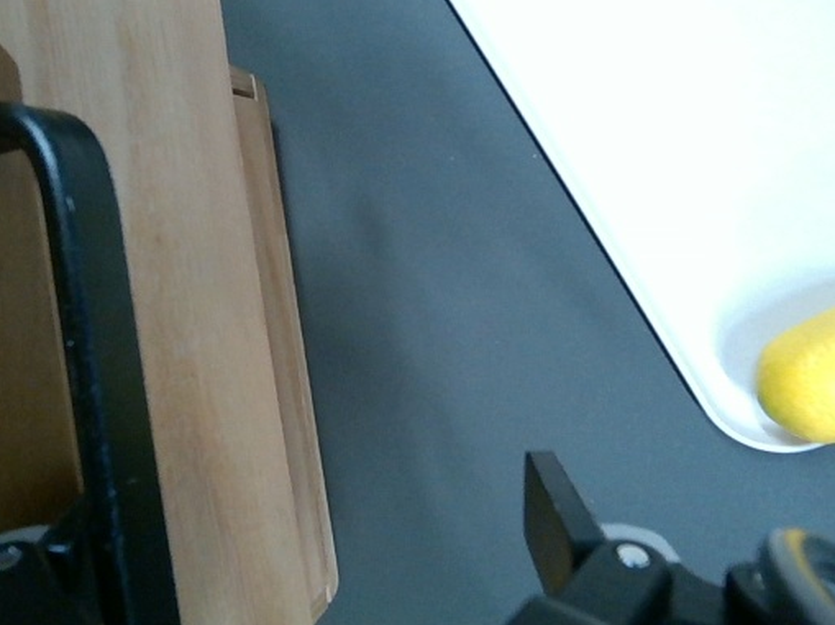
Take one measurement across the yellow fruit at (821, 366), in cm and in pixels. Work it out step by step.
Actual size ≈ 5.5 cm
Edge pixels: (821, 314), (821, 442)
Size in pixels = 442 - 314 = 128 px
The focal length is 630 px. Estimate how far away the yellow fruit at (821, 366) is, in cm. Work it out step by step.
Depth = focal length · actual size / size in pixels = 630 · 5.5 / 128 = 27.1 cm
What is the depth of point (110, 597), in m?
0.11
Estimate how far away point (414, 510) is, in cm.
39.4
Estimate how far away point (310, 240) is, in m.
0.41
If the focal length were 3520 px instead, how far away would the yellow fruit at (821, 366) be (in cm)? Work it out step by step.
Depth = focal length · actual size / size in pixels = 3520 · 5.5 / 128 = 151.2 cm
